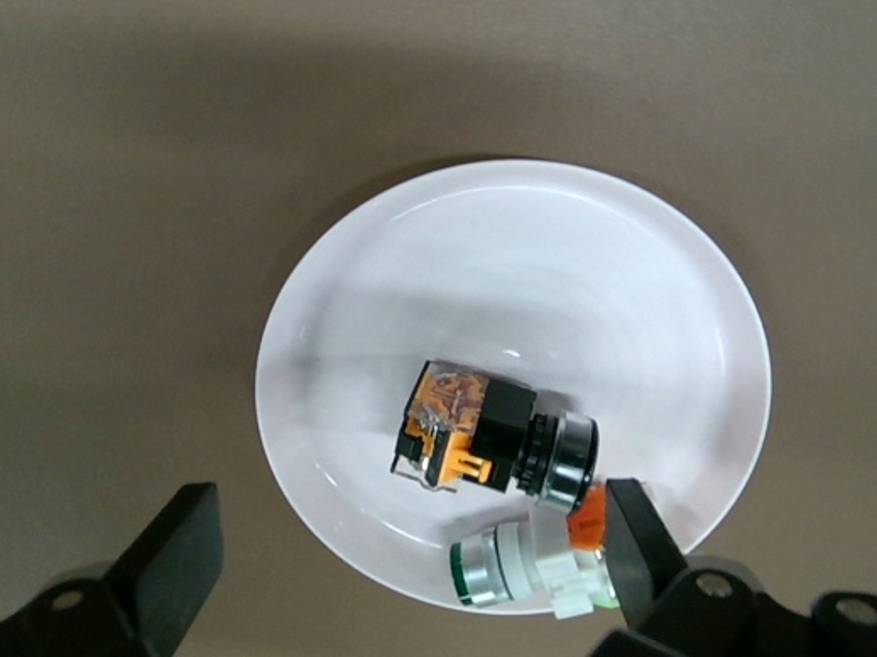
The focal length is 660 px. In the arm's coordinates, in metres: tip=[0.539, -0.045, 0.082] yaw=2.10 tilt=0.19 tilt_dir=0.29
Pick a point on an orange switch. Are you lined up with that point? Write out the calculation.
Orange switch: at (494, 434)
Spot straight below the gripper: (433, 345)
Gap right in the picture ≈ 0.022 m
Gap up in the picture ≈ -0.018 m
Picture right, in the arm's axes = (cos(yaw), sin(yaw)) = (cos(2.10), sin(2.10)) = (-0.505, 0.863)
Picture up, in the arm's axes = (-sin(yaw), cos(yaw)) = (-0.863, -0.505)
Move = gap right × picture right + gap up × picture up = 0.022 × (-0.505, 0.863) + (-0.018) × (-0.863, -0.505) = (0.004, 0.028) m
Target = tip + move = (0.539, -0.045) + (0.004, 0.028) = (0.543, -0.017) m
Distance to move = √(0.004² + 0.028²) = 0.028 m
Lined up (within 0.02 m)? 0.028 ≥ 0.02, so no
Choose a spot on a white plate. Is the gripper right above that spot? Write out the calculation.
White plate: at (654, 303)
Spot straight below the gripper: (433, 345)
Gap right in the picture ≈ 0.081 m
Gap up in the picture ≈ 0.018 m
Picture right, in the arm's axes = (cos(yaw), sin(yaw)) = (cos(2.10), sin(2.10)) = (-0.505, 0.863)
Picture up, in the arm's axes = (-sin(yaw), cos(yaw)) = (-0.863, -0.505)
Move = gap right × picture right + gap up × picture up = 0.081 × (-0.505, 0.863) + 0.018 × (-0.863, -0.505) = (-0.056, 0.061) m
Target = tip + move = (0.539, -0.045) + (-0.056, 0.061) = (0.483, 0.016) m
Distance to move = √((-0.056)² + 0.061²) = 0.083 m
Lined up (within 0.02 m)? 0.083 ≥ 0.02, so no
